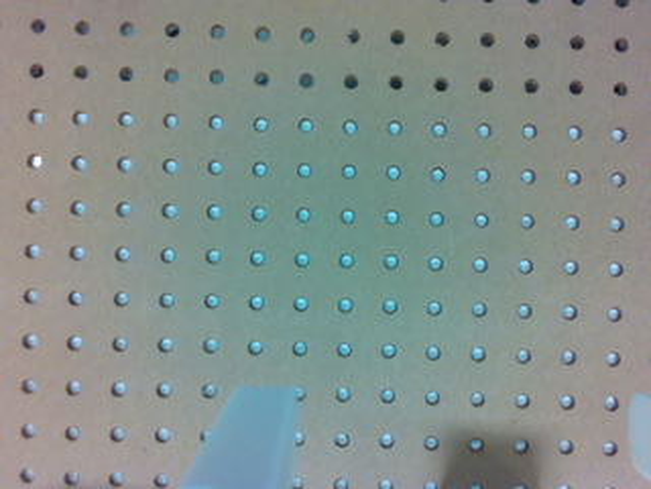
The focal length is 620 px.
- I want to know how far pixel column 98, row 457 is from the pegboard at column 326, row 223. (in cm) No need to be exact. Digits only.
= 18
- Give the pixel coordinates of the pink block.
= no pink block in view
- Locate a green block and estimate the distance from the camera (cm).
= not in frame
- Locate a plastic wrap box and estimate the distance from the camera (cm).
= not in view
- I want to know how far pixel column 37, row 76 is from the camera. (in cm) No need to be exact. Digits only.
= 36
